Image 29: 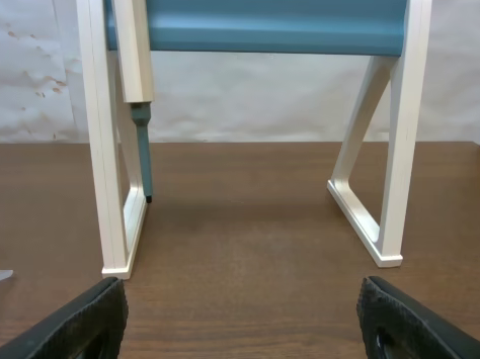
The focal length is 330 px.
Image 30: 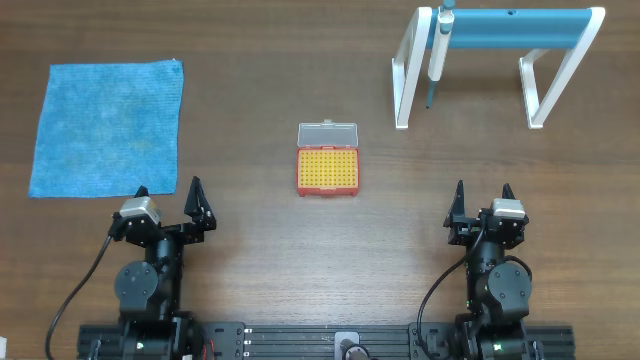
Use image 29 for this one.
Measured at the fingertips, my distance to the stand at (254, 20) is 9.6 in.
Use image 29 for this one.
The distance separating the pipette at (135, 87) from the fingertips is 8.0 in.
